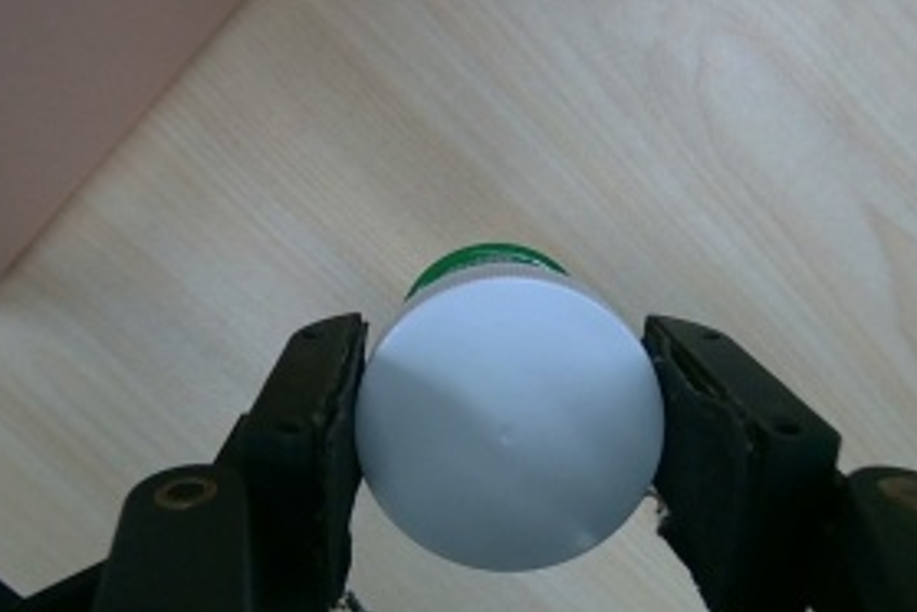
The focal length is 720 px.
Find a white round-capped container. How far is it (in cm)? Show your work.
Position in the image: (507, 426)
Edges: (418, 540), (598, 300)
Span in the image = sqrt((598 - 418)**2 + (540 - 300)**2) = 300 px
Real span ~ 3.5 cm
Distance = focal length * real span / span in the image = 720 * 3.5 / 300 = 8.4 cm
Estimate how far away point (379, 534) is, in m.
0.215
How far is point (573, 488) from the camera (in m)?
0.083
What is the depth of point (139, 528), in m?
0.063
